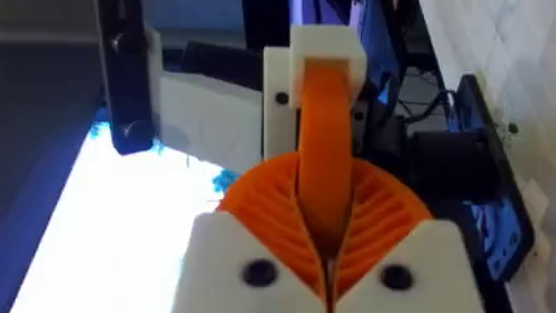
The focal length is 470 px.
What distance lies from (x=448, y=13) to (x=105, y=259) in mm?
2638

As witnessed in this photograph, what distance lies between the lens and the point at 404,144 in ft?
1.324

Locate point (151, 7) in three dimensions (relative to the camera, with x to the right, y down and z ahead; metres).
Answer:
(-0.998, -1.196, 3.871)

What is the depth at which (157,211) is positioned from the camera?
9.942ft

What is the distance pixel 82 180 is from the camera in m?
3.163

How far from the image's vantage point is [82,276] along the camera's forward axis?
8.921 feet

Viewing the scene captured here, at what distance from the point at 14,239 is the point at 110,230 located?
506 millimetres

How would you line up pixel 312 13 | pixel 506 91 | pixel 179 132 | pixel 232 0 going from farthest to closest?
pixel 232 0 > pixel 312 13 > pixel 506 91 > pixel 179 132

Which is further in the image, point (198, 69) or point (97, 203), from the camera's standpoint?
point (97, 203)

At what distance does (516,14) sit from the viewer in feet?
1.204

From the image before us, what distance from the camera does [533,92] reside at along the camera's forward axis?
0.336 meters

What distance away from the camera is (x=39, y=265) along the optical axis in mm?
2751

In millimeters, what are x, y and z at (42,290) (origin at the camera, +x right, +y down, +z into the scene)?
(-1248, 713, 2652)

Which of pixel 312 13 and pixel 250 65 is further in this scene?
pixel 312 13

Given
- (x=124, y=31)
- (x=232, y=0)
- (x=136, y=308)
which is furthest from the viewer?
(x=232, y=0)

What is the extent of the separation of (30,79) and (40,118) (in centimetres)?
47.2

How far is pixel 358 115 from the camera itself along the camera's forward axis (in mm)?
284

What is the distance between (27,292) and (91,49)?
219.0 cm

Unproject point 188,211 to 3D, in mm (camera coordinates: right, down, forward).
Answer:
(-558, 345, 3040)

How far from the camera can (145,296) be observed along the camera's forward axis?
2.651 m

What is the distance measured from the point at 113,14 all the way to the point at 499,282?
0.356 m

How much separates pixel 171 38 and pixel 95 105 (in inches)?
32.30

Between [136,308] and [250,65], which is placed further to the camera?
[136,308]
